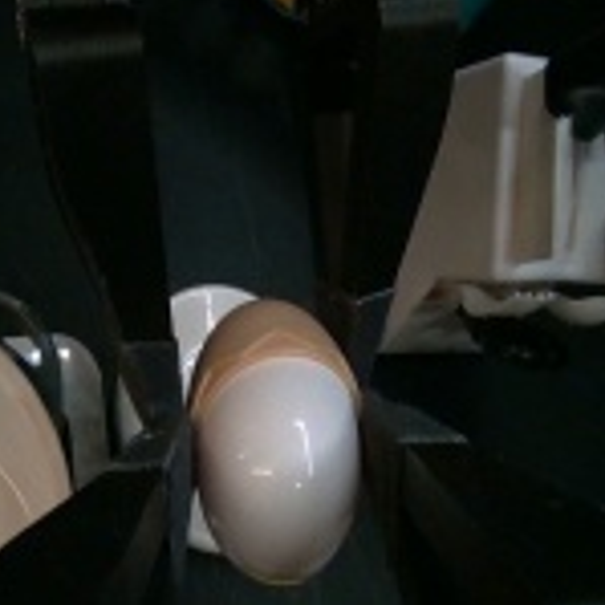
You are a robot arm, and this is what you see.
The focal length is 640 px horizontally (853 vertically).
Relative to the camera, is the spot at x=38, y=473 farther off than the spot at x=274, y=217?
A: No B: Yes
A
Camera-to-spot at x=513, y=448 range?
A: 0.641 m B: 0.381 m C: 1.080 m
B
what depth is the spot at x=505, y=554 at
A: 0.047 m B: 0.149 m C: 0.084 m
C
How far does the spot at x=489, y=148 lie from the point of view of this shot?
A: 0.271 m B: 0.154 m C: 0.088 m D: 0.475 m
A
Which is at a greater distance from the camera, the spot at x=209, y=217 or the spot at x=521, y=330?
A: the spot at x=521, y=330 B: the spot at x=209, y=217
B
